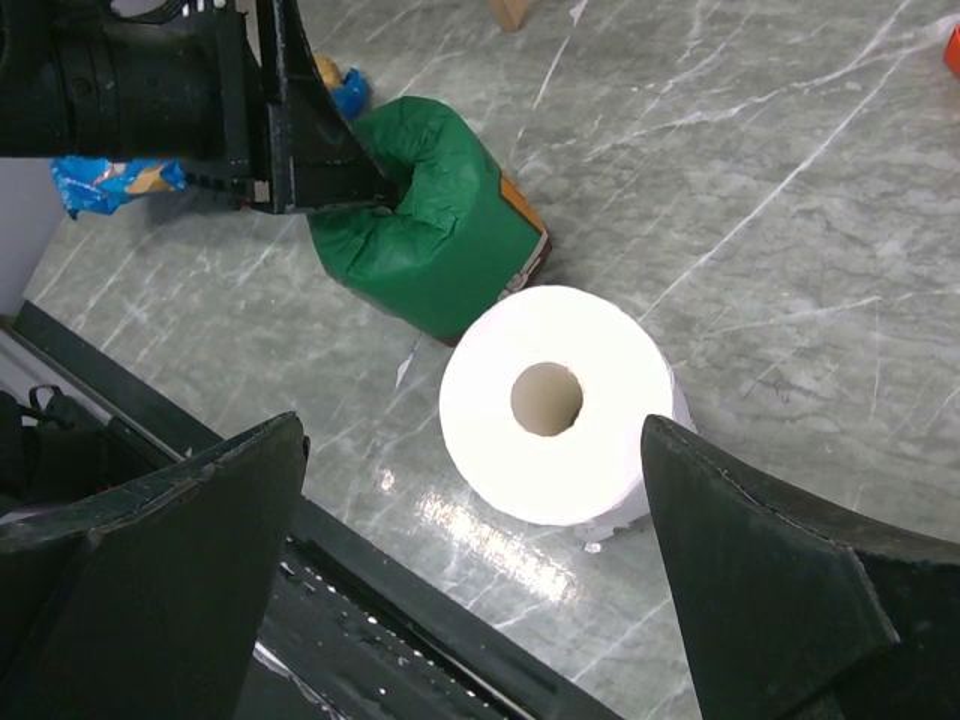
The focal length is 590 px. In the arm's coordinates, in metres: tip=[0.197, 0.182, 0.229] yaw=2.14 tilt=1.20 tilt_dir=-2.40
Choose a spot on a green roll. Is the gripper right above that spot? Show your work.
Green roll: pixel (461, 243)
Spot straight below the gripper: (594, 473)
Error right in the picture ≈ -0.064 m
Error up in the picture ≈ 0.121 m
Picture right, in the arm's axes = (cos(yaw), sin(yaw)) = (cos(2.14), sin(2.14)) = (-0.539, 0.842)
Picture up, in the arm's axes = (-sin(yaw), cos(yaw)) = (-0.842, -0.539)
Move = error right * picture right + error up * picture up = -0.064 * (-0.539, 0.842) + 0.121 * (-0.842, -0.539) = (-0.067, -0.119) m
Goal = tip + move = (0.197, 0.182) + (-0.067, -0.119) = (0.130, 0.063) m
Length of the move = sqrt((-0.067)^2 + (-0.119)^2) = 0.137 m
Lined up (within 0.02 m)? 0.137 >= 0.02, so no
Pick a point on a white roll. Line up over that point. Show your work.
White roll: pixel (555, 378)
Spot straight below the gripper: (594, 473)
Error right in the picture ≈ -0.017 m
Error up in the picture ≈ 0.044 m
Picture right, in the arm's axes = (cos(yaw), sin(yaw)) = (cos(2.14), sin(2.14)) = (-0.539, 0.842)
Picture up, in the arm's axes = (-sin(yaw), cos(yaw)) = (-0.842, -0.539)
Move = error right * picture right + error up * picture up = -0.017 * (-0.539, 0.842) + 0.044 * (-0.842, -0.539) = (-0.028, -0.038) m
Goal = tip + move = (0.197, 0.182) + (-0.028, -0.038) = (0.169, 0.144) m
Length of the move = sqrt((-0.028)^2 + (-0.038)^2) = 0.047 m
Lined up to begin with (within 0.02 m)? 0.047 >= 0.02, so no
